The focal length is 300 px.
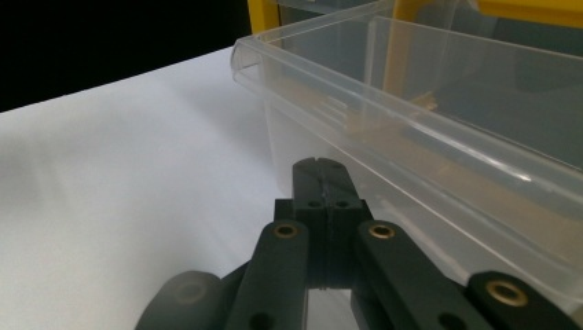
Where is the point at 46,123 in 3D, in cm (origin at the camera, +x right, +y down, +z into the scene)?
(-24.7, -4.2, 29.9)

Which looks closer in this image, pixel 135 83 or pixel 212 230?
pixel 212 230

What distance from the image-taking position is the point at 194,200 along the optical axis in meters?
0.200

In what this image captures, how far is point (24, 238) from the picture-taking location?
0.185 m

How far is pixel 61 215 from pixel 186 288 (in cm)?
19.5

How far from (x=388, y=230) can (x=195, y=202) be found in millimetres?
153

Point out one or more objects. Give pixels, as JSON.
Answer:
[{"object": "drawer", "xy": [442, 138]}]

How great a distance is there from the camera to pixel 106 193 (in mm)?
211

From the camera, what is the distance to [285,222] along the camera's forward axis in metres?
0.074

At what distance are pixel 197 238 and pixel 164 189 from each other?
0.056 m

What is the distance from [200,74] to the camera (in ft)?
1.192

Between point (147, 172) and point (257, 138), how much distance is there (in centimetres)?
8.9

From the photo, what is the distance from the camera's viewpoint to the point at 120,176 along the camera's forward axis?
0.225 m

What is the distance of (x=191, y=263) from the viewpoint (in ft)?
0.533

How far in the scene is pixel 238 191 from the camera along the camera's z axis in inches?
7.99

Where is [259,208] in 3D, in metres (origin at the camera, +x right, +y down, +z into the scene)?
(-0.020, 0.028, 0.189)

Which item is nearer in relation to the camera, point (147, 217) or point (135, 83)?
point (147, 217)
